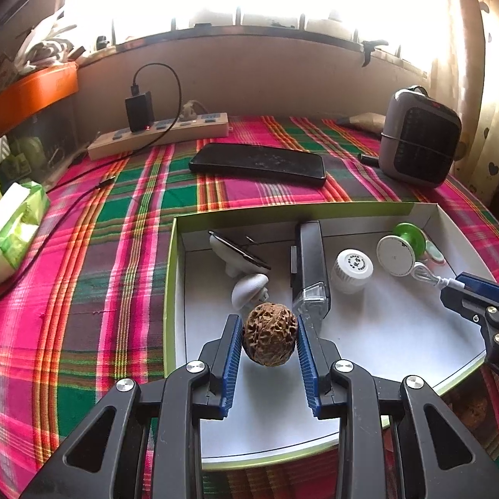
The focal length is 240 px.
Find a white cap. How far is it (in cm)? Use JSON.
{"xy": [352, 264], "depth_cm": 15.0}
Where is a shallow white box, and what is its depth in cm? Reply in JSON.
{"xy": [169, 276], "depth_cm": 11.9}
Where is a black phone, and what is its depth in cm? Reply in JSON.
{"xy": [258, 162], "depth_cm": 25.7}
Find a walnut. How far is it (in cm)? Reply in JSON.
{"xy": [269, 334], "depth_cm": 10.6}
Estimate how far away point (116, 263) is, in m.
0.17
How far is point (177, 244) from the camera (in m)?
0.15
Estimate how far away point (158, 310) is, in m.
0.14
